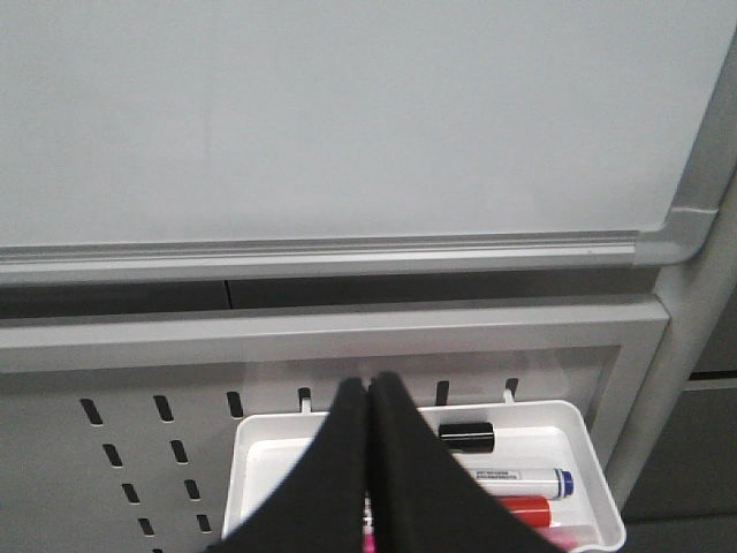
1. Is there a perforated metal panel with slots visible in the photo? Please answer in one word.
Yes
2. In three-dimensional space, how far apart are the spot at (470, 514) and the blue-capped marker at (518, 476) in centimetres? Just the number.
28.7
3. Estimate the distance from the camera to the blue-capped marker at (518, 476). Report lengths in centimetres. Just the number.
32.9
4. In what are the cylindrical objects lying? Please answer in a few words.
A white tray.
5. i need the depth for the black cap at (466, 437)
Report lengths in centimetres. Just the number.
34.3
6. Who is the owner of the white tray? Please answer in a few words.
Cannot tell from the photo.
